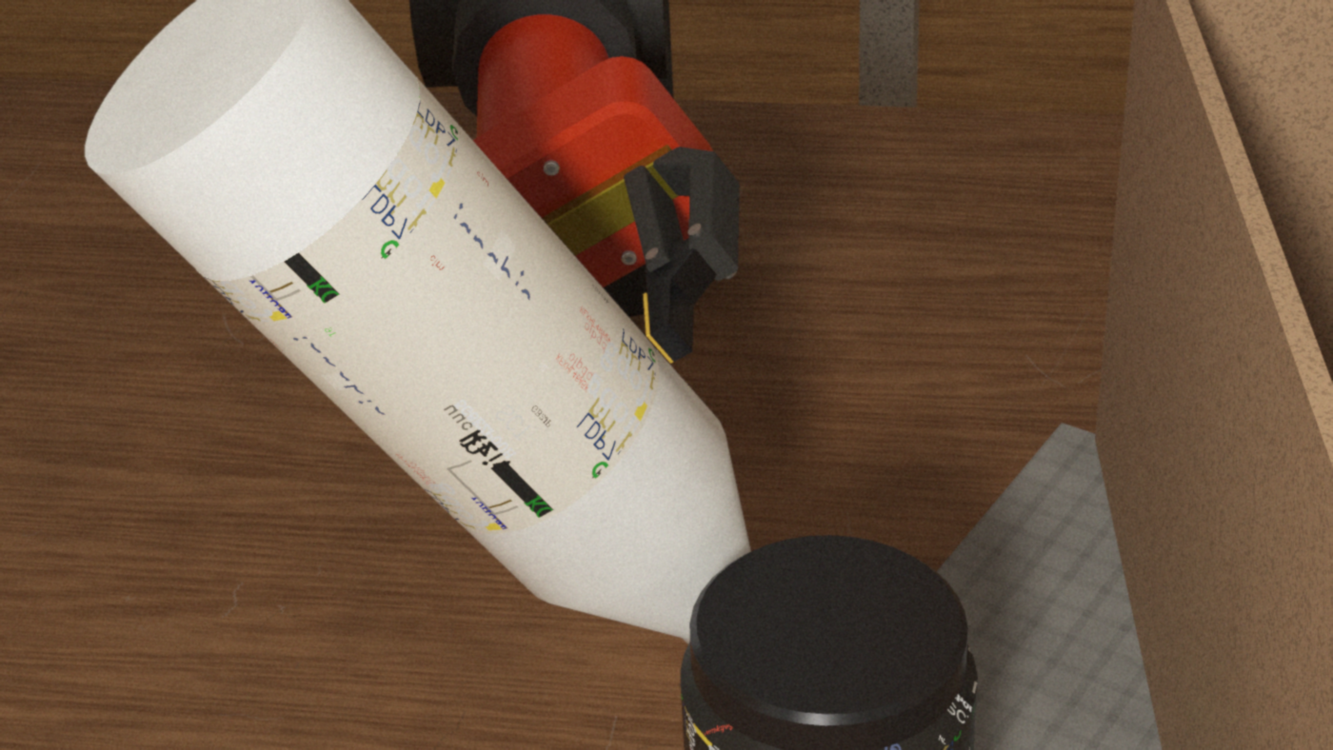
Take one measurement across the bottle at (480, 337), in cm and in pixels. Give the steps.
True span ≈ 21.9 cm
Endpoints: (163, 30), (720, 570)
Apparent span = √((720 - 163)² + (570 - 30)²) = 776 px
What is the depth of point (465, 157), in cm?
55.7
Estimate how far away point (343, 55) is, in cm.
52.5
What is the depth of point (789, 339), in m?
0.930
